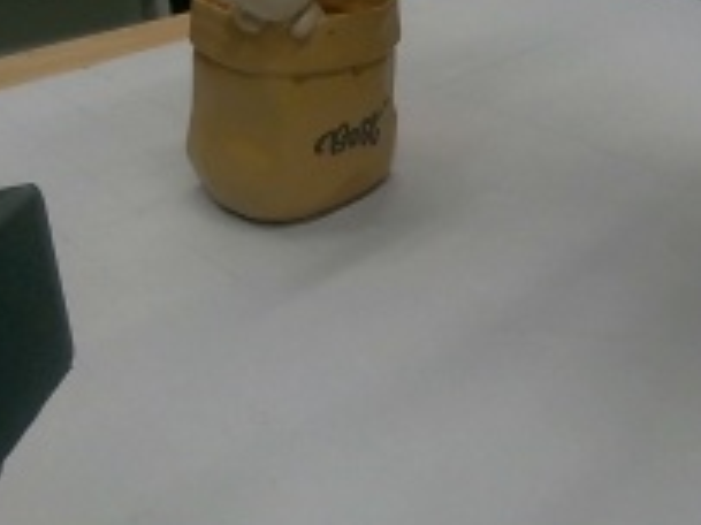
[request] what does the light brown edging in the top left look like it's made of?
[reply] it looks like it's made of wood.
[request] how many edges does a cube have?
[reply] twelve
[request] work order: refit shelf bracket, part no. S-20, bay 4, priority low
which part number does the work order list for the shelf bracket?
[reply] S-20
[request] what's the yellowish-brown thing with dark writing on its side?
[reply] it looks like a small container shaped like a bag with a folded-down rim.
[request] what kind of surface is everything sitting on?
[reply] a plain, whitish flat surface
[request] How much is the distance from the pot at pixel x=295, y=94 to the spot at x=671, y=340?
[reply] 15.1cm.
